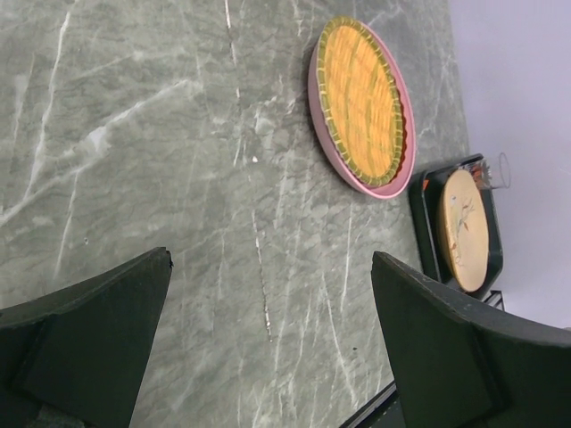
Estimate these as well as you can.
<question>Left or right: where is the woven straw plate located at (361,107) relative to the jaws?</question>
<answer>right</answer>
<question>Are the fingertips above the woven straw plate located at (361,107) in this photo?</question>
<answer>no</answer>
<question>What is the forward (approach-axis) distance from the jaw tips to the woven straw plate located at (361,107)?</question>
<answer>roughly 264 millimetres</answer>
